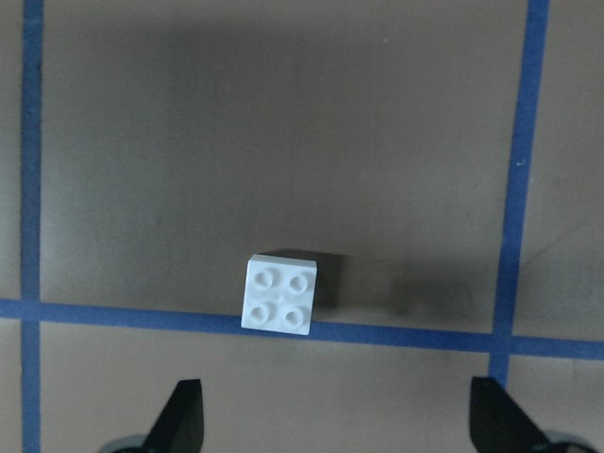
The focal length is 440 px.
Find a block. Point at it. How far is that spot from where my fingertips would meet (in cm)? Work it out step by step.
Where the fingertips would meet: pixel (338, 385), depth ≈ 16.0 cm
Block: pixel (279, 283), depth ≈ 20.1 cm
Forward = object depth − fingertip depth = 20.1 − 16.0 = 4.1 cm
Right of the fingertips ≈ -2.4 cm
Down from the fingertips ≈ -3.2 cm
Straight-line distance = √(forward² + right² + down²) = √(4.1² + (-2.4)² + (-3.2)²) = 5.7 cm
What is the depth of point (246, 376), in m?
0.224
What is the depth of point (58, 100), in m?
0.212
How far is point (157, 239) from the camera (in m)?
0.218
